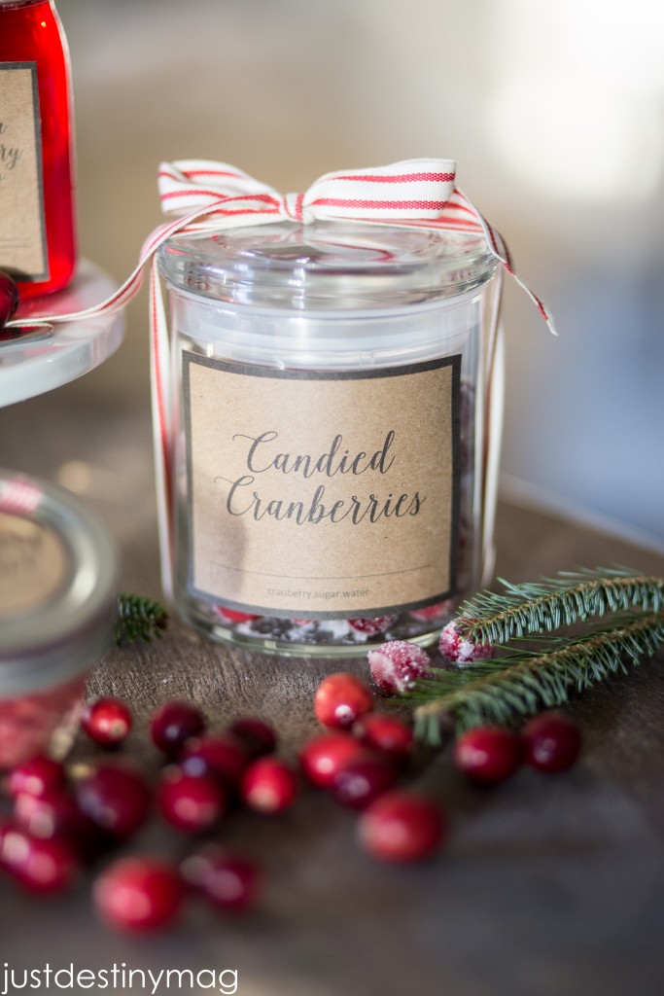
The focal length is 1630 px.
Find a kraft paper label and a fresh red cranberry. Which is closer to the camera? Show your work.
Kraft paper label: at (323, 486), depth ~ 45.4 cm
Fresh red cranberry: at (138, 895), depth ~ 36.9 cm
Comparison: 36.9 < 45.4
Closer to the camera: fresh red cranberry
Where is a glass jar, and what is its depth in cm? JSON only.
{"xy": [329, 430], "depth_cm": 44.9}
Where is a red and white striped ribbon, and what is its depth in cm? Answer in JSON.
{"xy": [266, 206], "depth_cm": 46.9}
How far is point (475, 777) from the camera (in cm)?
41.6
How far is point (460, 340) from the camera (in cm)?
47.0
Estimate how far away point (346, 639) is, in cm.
47.9
